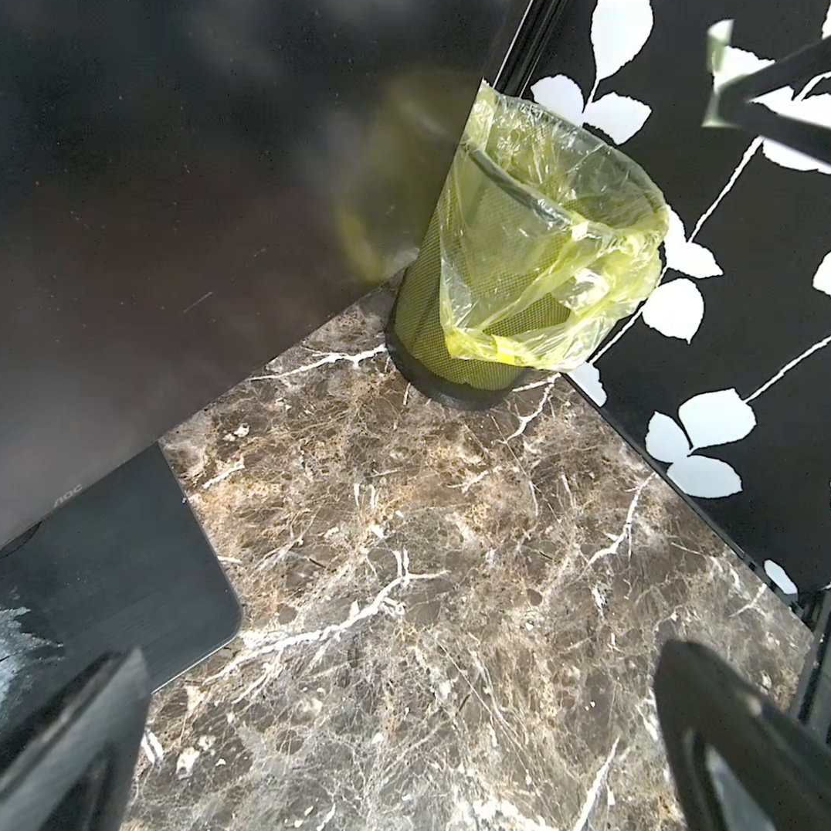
(1) sideways + vertical offset from gripper axis to the yellow bag located at <550, 215>
(Unit: inches)
Solution: 5 in to the right, then 0 in up
(2) Would the gripper still be short of the yellow bag located at <550, 215> after advancing 30 in in the direction it points? Return a boolean.
Solution: false
